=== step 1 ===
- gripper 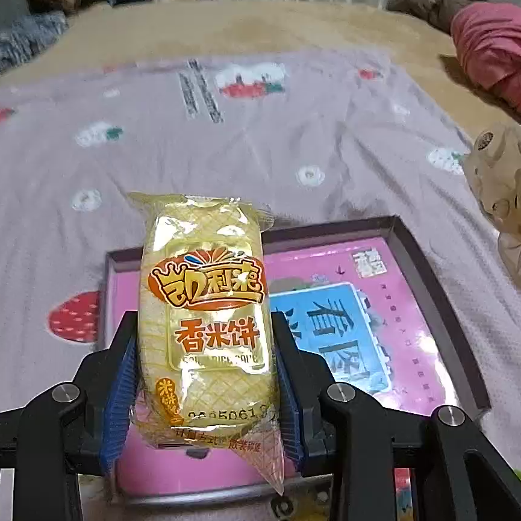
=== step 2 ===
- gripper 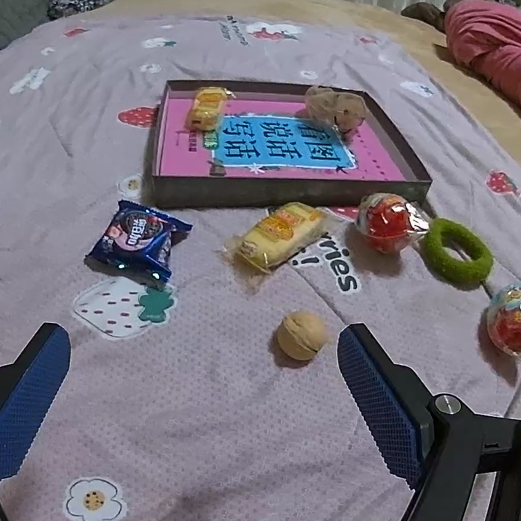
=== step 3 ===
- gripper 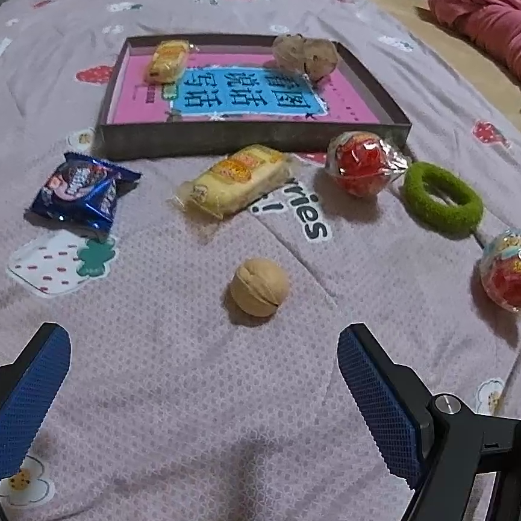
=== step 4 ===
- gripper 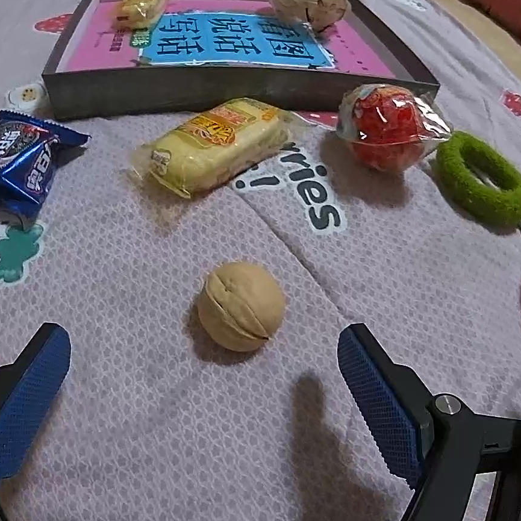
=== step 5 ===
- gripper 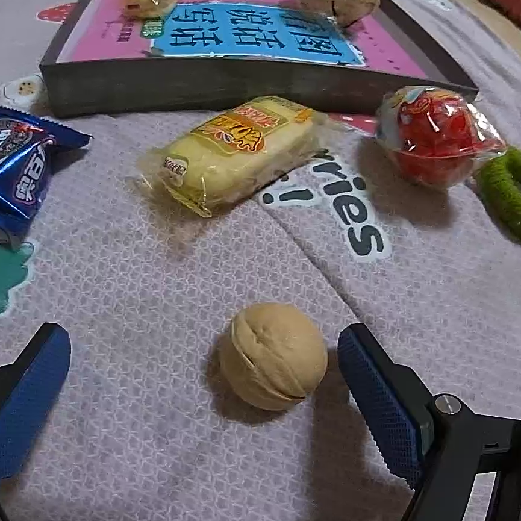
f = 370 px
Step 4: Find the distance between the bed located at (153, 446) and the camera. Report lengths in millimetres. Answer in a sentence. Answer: From the lens, the bed located at (153, 446) is about 112 millimeters away.
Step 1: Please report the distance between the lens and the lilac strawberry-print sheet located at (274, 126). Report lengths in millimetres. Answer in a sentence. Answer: The lilac strawberry-print sheet located at (274, 126) is at a depth of 527 millimeters.
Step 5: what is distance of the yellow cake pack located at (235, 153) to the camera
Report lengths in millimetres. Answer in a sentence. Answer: The yellow cake pack located at (235, 153) sits 152 millimeters from the camera.
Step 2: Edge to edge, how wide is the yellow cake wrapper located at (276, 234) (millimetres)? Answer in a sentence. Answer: The true width of the yellow cake wrapper located at (276, 234) is 40 millimeters.
